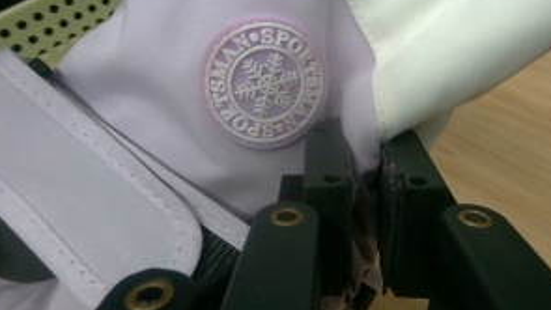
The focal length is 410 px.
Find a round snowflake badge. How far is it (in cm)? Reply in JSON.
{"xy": [264, 66], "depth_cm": 9.1}
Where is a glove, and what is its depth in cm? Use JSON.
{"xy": [299, 19], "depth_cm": 9.0}
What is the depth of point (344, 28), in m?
0.10
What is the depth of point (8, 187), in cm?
8.0
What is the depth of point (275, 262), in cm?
5.8
